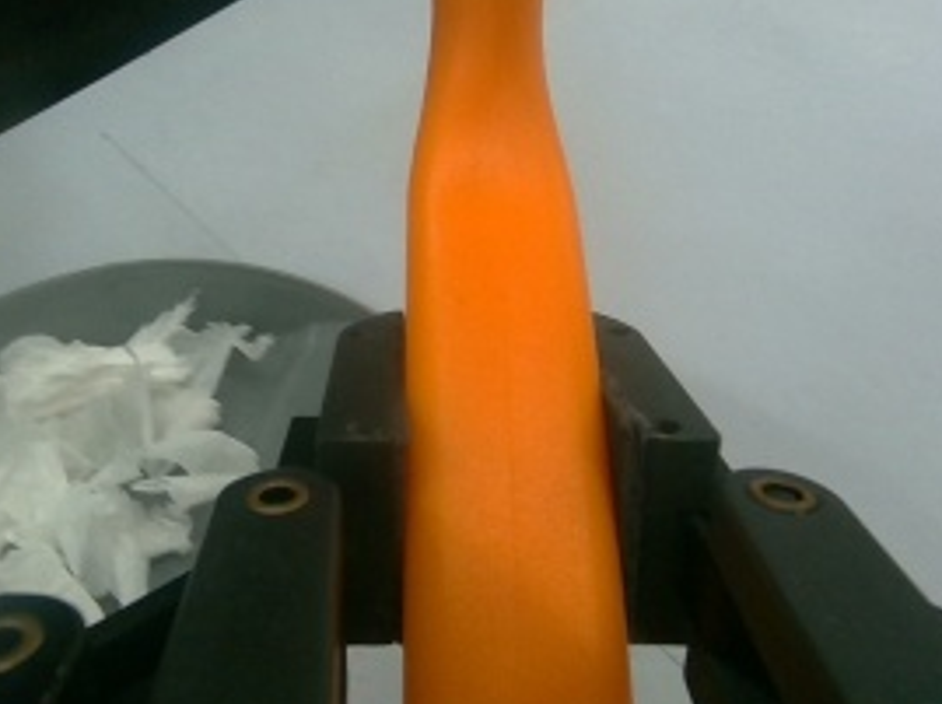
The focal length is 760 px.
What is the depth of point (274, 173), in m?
0.311
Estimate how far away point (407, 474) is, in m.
0.080
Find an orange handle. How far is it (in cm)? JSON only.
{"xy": [516, 632], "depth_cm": 7.3}
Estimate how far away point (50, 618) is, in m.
0.060
